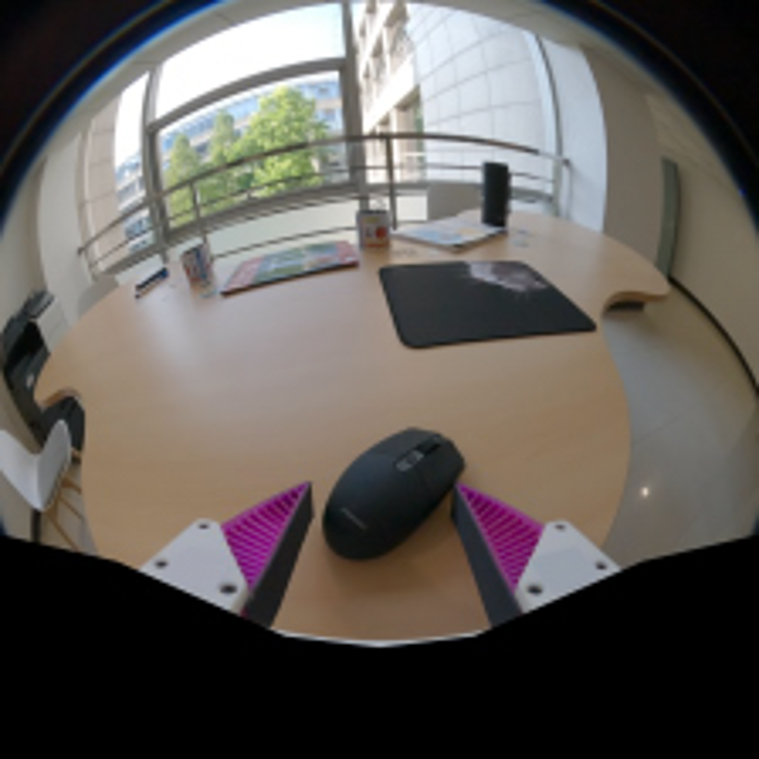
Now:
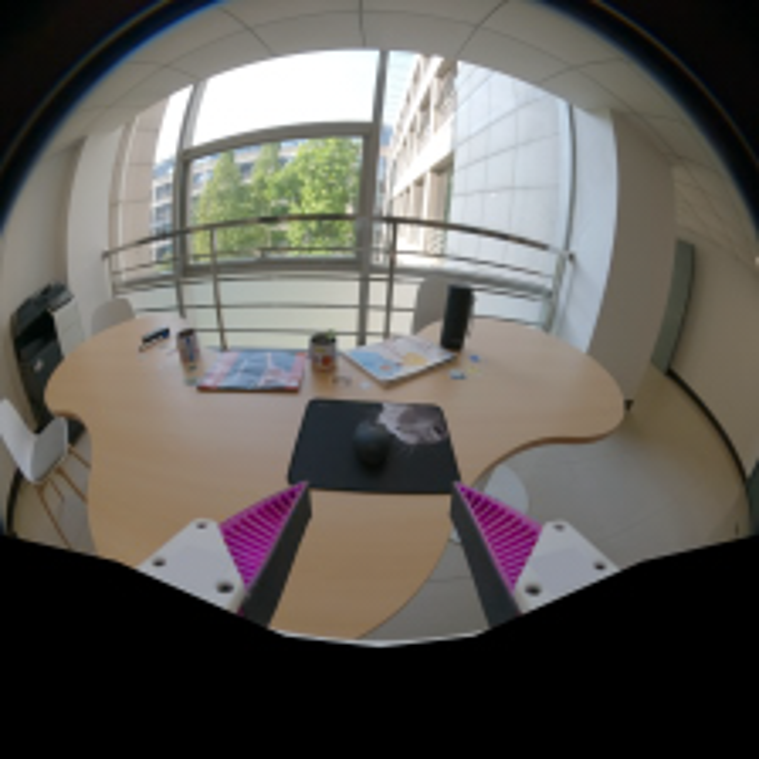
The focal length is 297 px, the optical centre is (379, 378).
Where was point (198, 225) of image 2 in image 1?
[176, 184]
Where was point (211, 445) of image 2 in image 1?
[264, 336]
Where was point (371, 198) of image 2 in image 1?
[357, 122]
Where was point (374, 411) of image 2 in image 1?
[462, 269]
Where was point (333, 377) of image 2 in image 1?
[392, 251]
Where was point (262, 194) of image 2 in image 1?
[240, 139]
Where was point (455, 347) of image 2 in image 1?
[500, 223]
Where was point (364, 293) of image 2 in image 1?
hidden
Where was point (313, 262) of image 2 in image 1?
[304, 193]
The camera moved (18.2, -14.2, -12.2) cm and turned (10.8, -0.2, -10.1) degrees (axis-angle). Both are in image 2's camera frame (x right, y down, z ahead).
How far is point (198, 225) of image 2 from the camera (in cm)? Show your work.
In image 1: (176, 184)
Lens distortion: too large to triangulate
Estimated depth: about 169.2 cm
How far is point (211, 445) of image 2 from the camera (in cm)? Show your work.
In image 1: (264, 336)
Lens distortion: too large to triangulate
Estimated depth: about 50.3 cm
